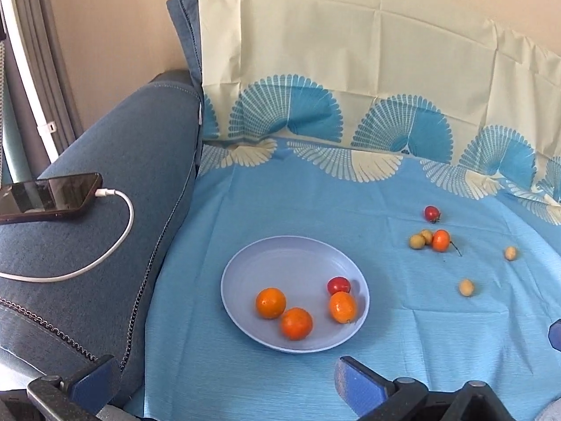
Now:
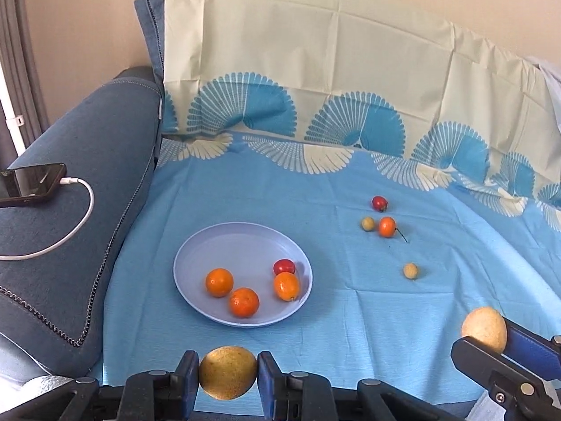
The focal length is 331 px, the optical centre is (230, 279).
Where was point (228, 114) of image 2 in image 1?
[272, 118]
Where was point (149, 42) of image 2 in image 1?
[184, 44]
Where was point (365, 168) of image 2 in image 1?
[414, 176]
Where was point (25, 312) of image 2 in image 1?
[58, 341]
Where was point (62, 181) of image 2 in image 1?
[97, 193]
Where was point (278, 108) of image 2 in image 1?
[323, 112]
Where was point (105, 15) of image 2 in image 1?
[136, 17]
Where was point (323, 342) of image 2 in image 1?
[380, 368]
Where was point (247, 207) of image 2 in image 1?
[297, 218]
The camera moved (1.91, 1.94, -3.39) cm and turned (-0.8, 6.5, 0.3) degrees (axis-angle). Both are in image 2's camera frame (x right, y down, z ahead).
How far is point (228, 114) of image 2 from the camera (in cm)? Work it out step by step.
Match in image 1: (272, 118)
Lens distortion: too large to triangulate
Depth by eye: about 69.3 cm
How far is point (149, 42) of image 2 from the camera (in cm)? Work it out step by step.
Match in image 1: (184, 44)
Lens distortion: too large to triangulate
Depth by eye: about 63.6 cm
